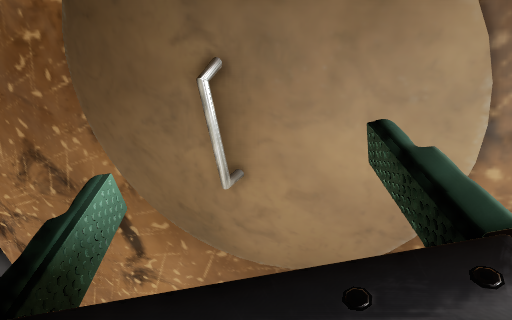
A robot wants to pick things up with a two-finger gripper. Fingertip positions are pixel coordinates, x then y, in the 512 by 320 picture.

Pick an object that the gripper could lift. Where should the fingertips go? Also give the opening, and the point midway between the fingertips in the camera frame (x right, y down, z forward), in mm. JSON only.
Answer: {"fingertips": [[205, 125], [248, 121]], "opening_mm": 37, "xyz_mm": [-21, -26, 248]}

